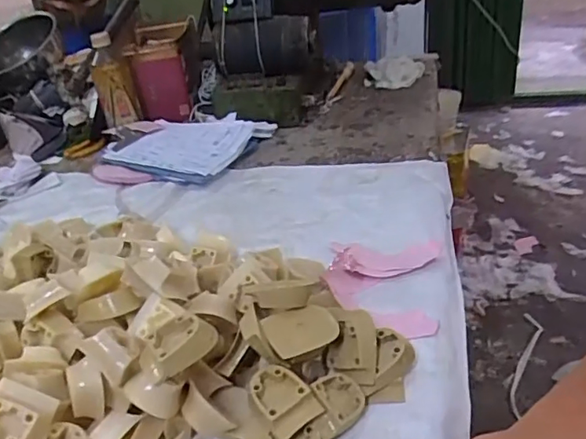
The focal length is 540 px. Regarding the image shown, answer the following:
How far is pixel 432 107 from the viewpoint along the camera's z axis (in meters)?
0.91

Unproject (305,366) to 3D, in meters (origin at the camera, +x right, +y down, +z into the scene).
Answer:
(0.010, 0.115, 0.422)

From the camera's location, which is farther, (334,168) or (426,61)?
(426,61)

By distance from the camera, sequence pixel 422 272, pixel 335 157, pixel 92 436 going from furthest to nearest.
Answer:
pixel 335 157 > pixel 422 272 > pixel 92 436

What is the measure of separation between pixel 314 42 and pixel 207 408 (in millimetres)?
681

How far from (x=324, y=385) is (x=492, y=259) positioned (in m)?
1.36

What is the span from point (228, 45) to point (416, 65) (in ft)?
1.17

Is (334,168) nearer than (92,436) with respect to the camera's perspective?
No

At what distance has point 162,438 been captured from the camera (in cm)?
38.5

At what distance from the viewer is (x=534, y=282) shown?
156.7 cm

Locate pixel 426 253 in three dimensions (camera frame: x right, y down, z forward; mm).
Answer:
(139, 36, 580)

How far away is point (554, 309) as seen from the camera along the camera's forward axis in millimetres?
1477

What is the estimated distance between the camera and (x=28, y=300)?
0.42m

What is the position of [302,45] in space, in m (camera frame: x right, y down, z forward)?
(0.014, -0.283, 0.891)

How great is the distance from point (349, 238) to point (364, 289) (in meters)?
0.09

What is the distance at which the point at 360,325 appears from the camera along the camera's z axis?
0.43m

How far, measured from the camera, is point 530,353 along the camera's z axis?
133.5cm

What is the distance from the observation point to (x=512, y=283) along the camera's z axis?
156.5cm

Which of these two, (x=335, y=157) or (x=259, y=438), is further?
(x=335, y=157)

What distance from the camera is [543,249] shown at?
1682 mm

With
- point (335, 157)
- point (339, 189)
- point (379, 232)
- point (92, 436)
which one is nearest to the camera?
point (92, 436)

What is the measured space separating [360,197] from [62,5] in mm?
1886

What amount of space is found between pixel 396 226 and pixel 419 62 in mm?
528
